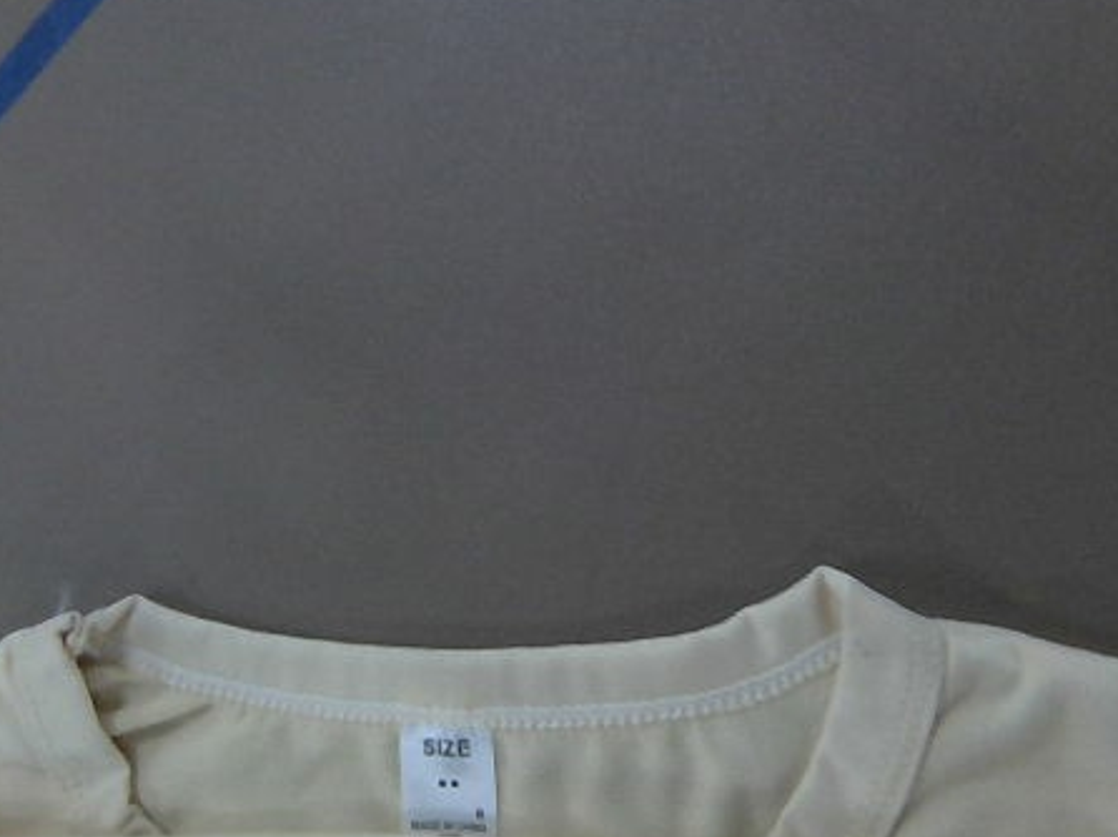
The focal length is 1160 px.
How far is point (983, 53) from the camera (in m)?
0.212
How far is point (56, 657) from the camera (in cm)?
25.8
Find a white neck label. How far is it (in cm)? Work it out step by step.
Position in the image: (447, 765)
Edge pixels: (448, 727), (448, 835)
Size in pixels = 835 − 727 = 108 px
Real size ≈ 2.2 cm
Depth = focal length × real size / size in pixels = 1160 × 2.2 / 108 = 23.6 cm
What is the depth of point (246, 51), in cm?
25.5
